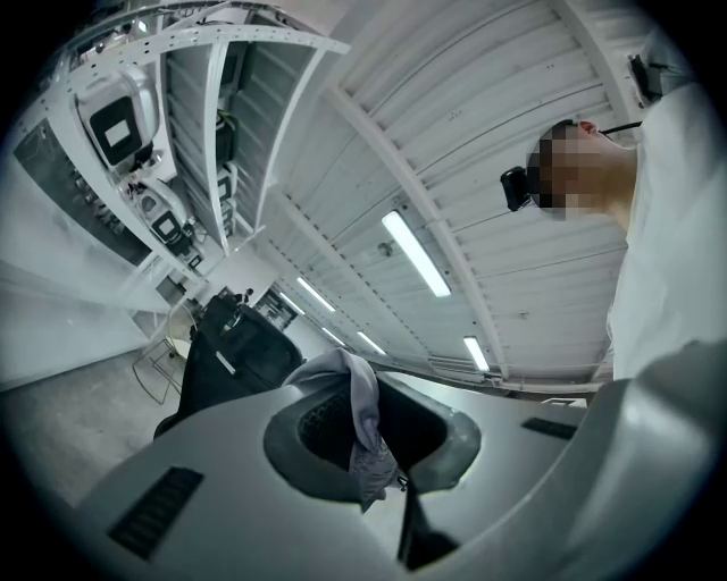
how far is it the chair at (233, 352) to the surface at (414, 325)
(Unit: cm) 360.9 cm
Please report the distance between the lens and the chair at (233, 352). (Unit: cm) 38.9 cm
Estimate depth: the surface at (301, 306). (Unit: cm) 457.1 cm
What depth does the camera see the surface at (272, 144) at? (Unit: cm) 77.2 cm
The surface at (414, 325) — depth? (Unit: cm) 364.1 cm
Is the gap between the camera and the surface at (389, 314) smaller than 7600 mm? Yes
